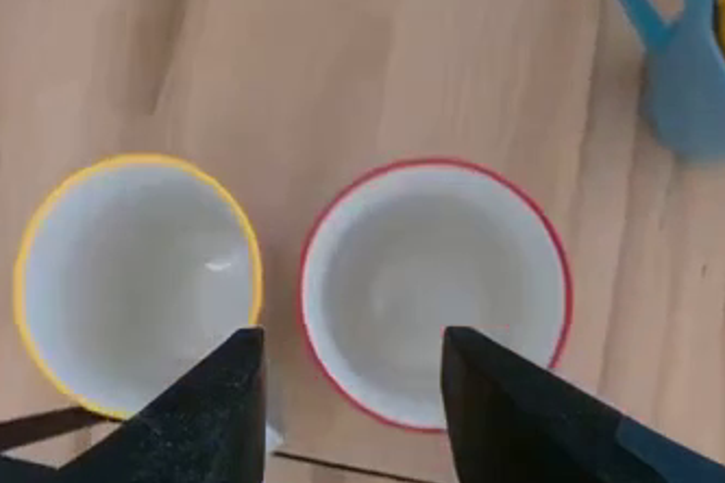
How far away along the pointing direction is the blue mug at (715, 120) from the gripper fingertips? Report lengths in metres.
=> 0.200 metres
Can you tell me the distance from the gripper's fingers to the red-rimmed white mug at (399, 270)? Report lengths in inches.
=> 8.9 inches
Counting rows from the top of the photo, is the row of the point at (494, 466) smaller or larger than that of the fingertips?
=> Larger
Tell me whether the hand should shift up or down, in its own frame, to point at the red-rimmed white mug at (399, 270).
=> Down
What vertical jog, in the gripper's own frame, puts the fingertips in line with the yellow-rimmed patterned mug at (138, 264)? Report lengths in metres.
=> Down by 0.063 metres
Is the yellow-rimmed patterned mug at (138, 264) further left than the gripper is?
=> Yes
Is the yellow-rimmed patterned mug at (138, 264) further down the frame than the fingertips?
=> No
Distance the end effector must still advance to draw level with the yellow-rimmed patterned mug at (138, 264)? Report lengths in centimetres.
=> 18.0 centimetres
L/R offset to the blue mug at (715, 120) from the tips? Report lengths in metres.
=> Right by 0.168 metres
